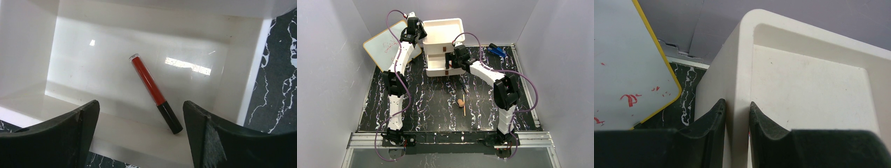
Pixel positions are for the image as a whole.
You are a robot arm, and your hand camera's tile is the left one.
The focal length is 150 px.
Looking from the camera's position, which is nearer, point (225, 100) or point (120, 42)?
point (225, 100)

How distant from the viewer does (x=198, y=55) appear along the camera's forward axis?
0.589ft

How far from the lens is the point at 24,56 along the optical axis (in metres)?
0.181

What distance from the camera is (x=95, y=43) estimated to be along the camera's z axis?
0.650 feet

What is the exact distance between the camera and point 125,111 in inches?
7.64

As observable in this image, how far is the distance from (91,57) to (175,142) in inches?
5.83

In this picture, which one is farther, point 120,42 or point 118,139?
point 120,42

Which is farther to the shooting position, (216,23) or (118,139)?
(216,23)

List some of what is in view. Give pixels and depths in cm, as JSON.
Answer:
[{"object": "slim red tube", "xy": [154, 91], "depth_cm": 17.6}]

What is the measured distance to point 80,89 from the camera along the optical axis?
0.662 feet

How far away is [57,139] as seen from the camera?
7.9 cm

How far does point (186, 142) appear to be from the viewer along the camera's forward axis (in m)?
0.168

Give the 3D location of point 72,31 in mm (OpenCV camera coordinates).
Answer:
(-105, -74, 206)

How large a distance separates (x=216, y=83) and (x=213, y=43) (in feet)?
0.156

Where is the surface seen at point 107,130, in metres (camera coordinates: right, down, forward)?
(-0.042, 0.046, 0.155)

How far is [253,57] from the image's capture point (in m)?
0.118

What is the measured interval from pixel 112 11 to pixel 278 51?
0.256m

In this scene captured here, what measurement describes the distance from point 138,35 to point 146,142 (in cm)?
12.6
